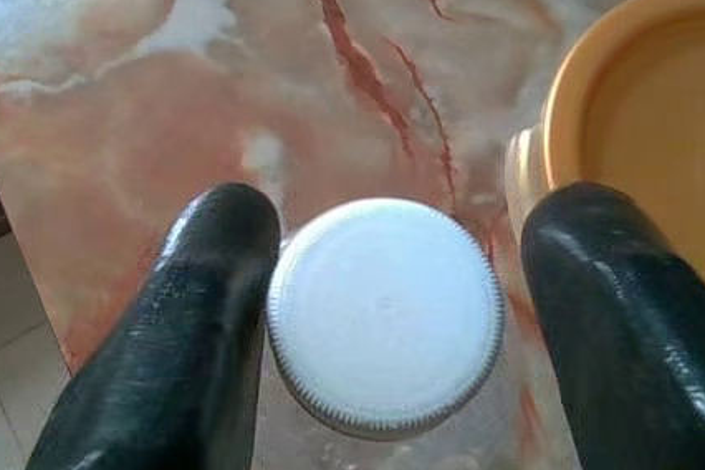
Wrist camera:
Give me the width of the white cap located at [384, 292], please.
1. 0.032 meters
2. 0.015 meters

1

